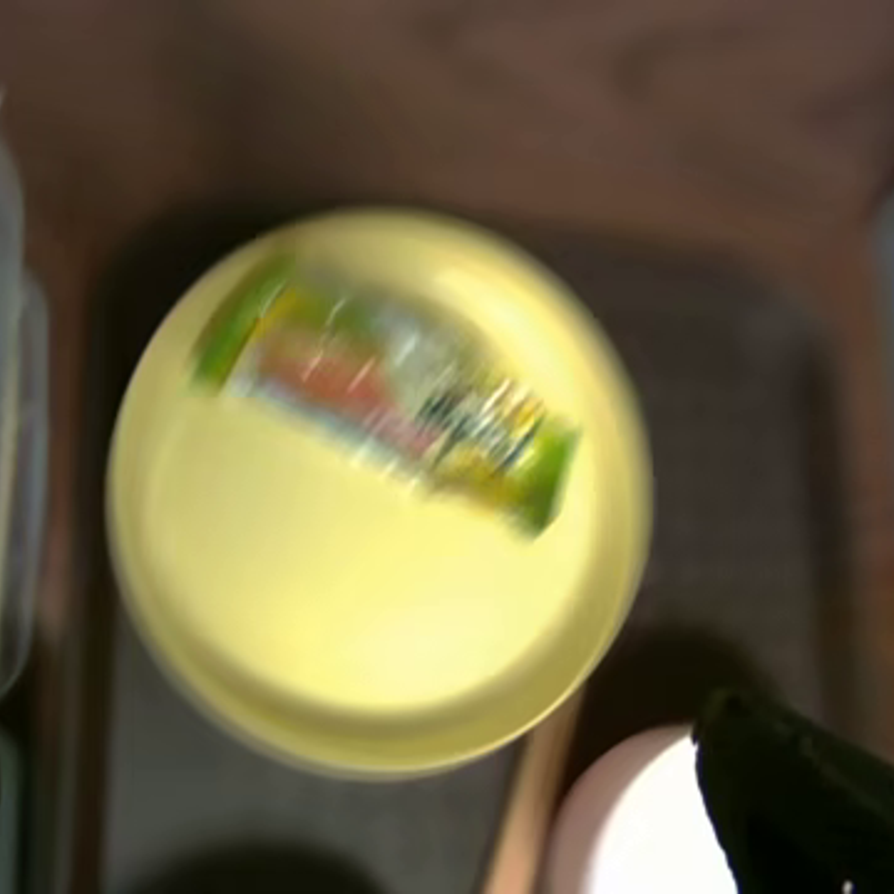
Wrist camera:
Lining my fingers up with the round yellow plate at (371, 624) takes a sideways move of 11 millimetres to the right.
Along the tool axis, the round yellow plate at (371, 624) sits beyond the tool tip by 155 millimetres.
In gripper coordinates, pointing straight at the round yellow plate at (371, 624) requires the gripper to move down.
